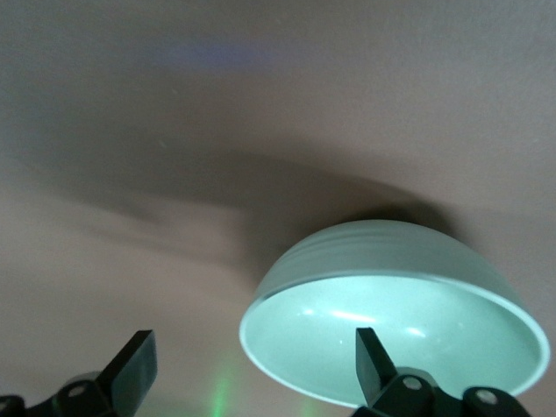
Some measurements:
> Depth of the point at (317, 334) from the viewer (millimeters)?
218 mm
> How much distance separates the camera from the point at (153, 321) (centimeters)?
30.1 cm
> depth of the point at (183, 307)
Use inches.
10.8 in
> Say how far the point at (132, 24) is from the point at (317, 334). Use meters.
0.194 m
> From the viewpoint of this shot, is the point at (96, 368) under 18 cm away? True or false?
false
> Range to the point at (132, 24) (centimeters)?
12.9 cm
